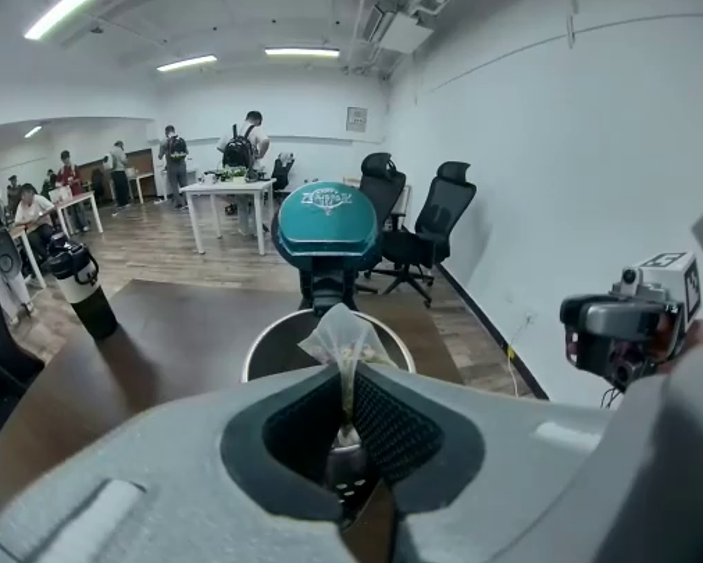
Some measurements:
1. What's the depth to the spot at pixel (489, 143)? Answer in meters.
1.376 meters
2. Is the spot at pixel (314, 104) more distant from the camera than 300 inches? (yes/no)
no
